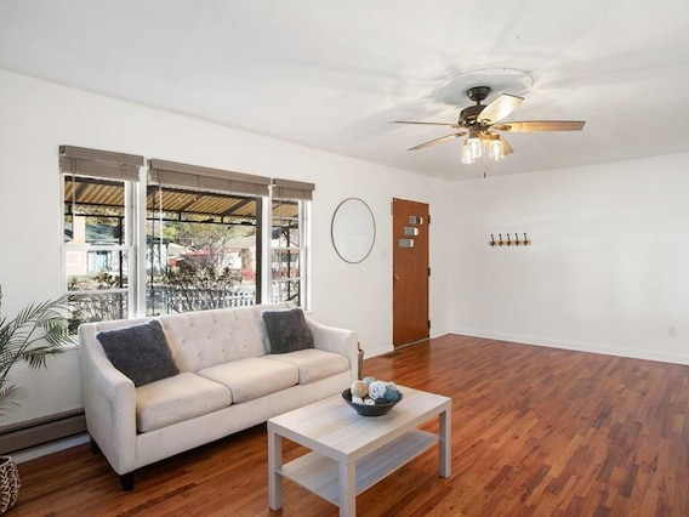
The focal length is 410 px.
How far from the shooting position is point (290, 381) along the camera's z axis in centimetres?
314

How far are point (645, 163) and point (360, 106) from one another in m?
3.96

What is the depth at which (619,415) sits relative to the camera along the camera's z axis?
323 centimetres

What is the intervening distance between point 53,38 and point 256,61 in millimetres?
1068

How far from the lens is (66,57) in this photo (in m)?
2.49

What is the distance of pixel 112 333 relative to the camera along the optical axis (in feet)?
9.00

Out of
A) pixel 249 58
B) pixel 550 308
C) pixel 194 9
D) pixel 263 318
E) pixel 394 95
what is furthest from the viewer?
pixel 550 308

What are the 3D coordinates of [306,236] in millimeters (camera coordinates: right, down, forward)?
(-419, -247, 4532)

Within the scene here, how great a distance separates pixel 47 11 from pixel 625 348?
20.6 feet

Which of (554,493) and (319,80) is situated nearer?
(554,493)

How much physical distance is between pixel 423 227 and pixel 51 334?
470 cm

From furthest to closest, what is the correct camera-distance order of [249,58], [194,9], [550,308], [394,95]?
1. [550,308]
2. [394,95]
3. [249,58]
4. [194,9]

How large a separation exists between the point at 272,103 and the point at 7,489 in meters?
2.86

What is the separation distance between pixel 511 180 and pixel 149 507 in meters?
5.75

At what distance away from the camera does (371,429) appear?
2.07 metres

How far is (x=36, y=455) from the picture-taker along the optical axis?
2770mm

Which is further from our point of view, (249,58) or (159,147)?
(159,147)

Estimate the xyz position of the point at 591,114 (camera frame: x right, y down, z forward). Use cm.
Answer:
(207, -120, 335)

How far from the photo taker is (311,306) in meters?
4.51

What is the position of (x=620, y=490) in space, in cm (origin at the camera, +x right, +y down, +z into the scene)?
(154, 130, 223)

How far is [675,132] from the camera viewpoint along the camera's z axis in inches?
152

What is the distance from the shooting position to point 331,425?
6.94 ft

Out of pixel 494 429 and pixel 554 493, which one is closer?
pixel 554 493
